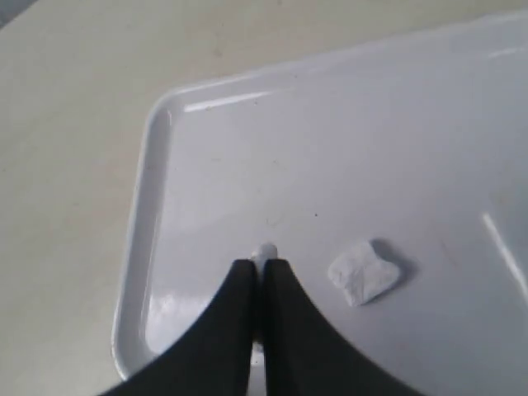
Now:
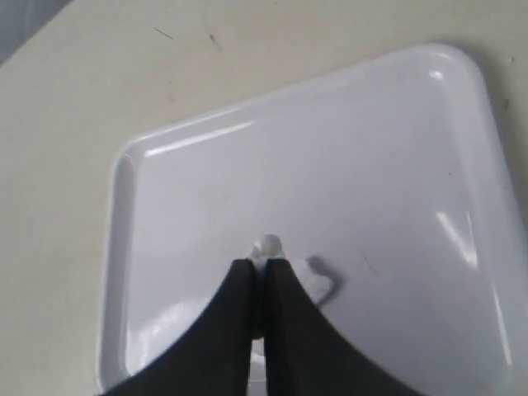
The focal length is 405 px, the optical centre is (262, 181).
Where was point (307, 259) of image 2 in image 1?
[370, 242]
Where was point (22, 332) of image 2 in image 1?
[31, 290]
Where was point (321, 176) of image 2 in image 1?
[393, 148]
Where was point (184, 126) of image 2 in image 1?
[231, 82]
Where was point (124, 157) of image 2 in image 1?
[160, 112]
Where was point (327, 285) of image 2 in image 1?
[395, 273]
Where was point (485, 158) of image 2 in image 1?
out of view
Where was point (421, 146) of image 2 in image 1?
[523, 122]
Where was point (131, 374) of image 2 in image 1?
[151, 347]
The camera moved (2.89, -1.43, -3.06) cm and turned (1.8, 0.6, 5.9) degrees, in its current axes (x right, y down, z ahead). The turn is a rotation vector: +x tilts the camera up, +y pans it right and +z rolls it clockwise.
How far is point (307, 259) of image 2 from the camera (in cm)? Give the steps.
In image 1: (370, 242)
Lens distortion: small
Corrected for the turn = (370, 242) rotated by (-1.8, -0.6, -5.9) degrees = (372, 244)
Disparity in x = 372 - 307 = 65 px
Pixels from centre = 372 - 262 = 110 px
Depth = (focal length * move right - pixels from centre * move ahead) / disparity = (405 * 2.89 - 110 * (-3.06)) / 65 = (1170.45 - (-336.6)) / 65 = 1507.05 / 65 = 23.2 cm
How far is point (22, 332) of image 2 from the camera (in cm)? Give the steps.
In image 1: (31, 290)
Lens distortion: small
Corrected for the turn = (31, 290) rotated by (-1.8, -0.6, -5.9) degrees = (36, 328)
Disparity in x = 36 - 22 = 14 px
Pixels from centre = 36 - 262 = -226 px
Depth = (focal length * move right - pixels from centre * move ahead) / disparity = (405 * 2.89 - (-226) * (-3.06)) / 14 = (1170.45 - 691.56) / 14 = 478.89 / 14 = 34.2 cm
